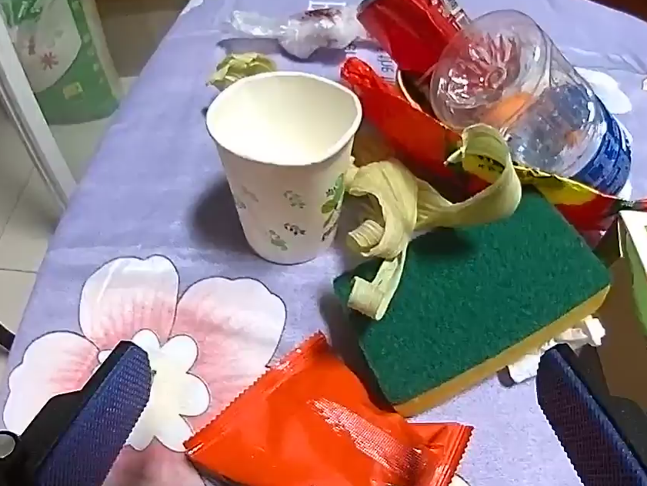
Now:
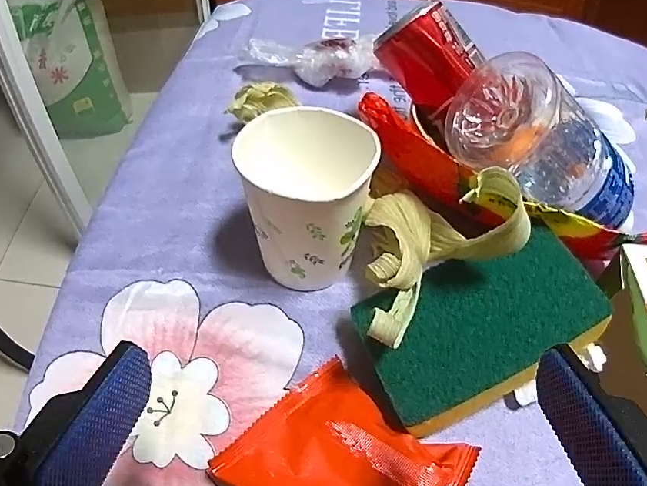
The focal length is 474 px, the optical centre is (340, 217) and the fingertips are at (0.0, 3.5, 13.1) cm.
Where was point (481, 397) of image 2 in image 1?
[472, 373]
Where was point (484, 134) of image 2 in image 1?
[471, 95]
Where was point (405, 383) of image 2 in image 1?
[390, 358]
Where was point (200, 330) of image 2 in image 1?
[179, 307]
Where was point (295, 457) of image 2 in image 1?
[275, 437]
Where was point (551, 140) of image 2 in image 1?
[542, 100]
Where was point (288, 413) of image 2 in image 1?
[268, 391]
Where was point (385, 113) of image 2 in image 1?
[369, 78]
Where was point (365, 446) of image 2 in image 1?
[348, 425]
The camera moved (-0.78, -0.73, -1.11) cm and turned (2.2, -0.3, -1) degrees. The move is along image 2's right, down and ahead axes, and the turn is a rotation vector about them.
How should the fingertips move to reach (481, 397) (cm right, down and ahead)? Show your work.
In image 1: (472, 373)
Lens distortion: too large to triangulate
Depth ≈ 19.7 cm
Right of the camera ≈ 6.4 cm
Down from the camera ≈ 8.1 cm
Offset = (right, down, depth) - fingertips = (6.4, 8.1, 19.7) - (0.0, 3.5, 13.1) = (6.4, 4.6, 6.6) cm
Between the fingers? no
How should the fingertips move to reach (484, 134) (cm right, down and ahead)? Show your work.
In image 1: (471, 95)
Lens distortion: too large to triangulate
Depth ≈ 21.9 cm
Right of the camera ≈ 6.9 cm
Down from the camera ≈ -4.0 cm
Offset = (right, down, depth) - fingertips = (6.9, -4.0, 21.9) - (0.0, 3.5, 13.1) = (6.9, -7.5, 8.8) cm
Between the fingers? no
